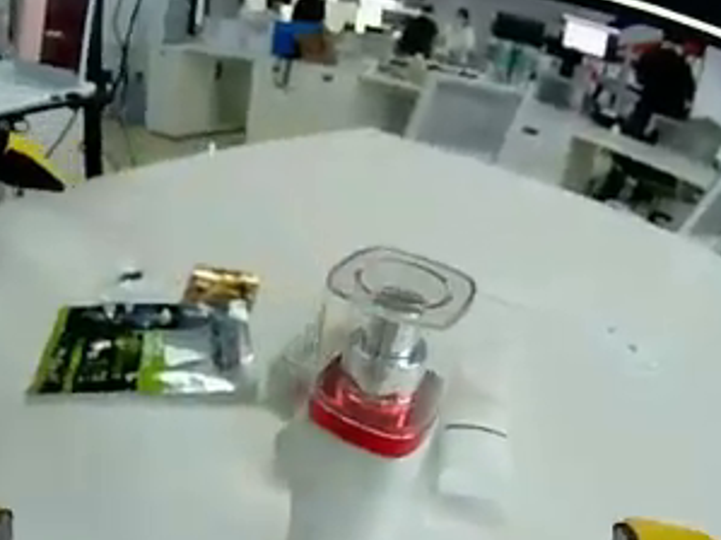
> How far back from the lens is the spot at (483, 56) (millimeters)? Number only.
4806
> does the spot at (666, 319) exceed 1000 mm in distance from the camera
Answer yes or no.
No
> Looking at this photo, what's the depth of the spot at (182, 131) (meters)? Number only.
3.893
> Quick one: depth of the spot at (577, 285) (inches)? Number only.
22.9
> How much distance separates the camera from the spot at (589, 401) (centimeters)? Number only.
37.9
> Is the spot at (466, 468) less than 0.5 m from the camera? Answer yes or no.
Yes
